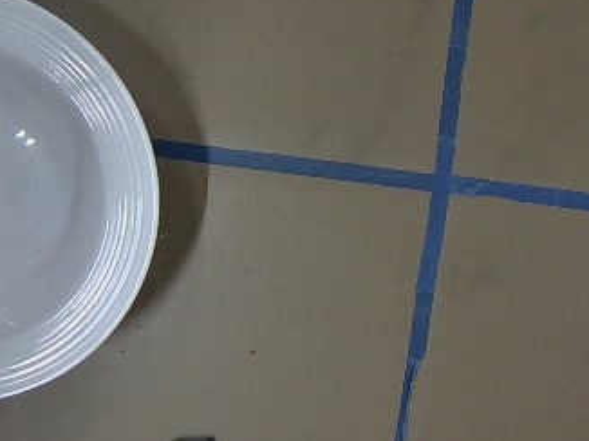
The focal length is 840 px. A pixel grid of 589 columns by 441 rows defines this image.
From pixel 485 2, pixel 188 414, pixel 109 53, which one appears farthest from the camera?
pixel 188 414

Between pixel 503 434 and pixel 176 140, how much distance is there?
0.25 m

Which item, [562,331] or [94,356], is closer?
[562,331]

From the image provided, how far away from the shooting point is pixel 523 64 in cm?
44.6

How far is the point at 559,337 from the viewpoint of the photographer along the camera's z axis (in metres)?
0.47

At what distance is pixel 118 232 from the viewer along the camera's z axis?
0.46 m

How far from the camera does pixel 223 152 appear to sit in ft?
1.56

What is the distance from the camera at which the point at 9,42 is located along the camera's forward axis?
449 millimetres

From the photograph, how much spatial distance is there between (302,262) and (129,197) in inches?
3.97

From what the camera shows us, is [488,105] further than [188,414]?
No

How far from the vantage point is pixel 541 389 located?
0.48 m

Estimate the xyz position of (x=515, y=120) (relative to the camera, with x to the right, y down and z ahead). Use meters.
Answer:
(0.122, -0.055, 0.452)

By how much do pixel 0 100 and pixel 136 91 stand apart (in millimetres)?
71

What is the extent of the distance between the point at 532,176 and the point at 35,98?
0.895 ft

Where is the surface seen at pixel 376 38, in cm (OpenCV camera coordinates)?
(4.4, -9.9, 45.4)

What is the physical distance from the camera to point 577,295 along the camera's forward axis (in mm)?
466

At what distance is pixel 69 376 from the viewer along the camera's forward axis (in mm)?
512

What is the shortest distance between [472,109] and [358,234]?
3.73 inches

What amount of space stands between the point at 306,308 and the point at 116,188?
0.404 feet

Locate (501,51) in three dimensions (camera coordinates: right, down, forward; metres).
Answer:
(0.113, -0.092, 0.446)

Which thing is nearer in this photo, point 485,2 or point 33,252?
point 485,2

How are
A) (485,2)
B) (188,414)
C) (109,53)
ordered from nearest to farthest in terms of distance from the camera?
(485,2) → (109,53) → (188,414)

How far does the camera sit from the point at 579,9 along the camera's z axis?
437 mm
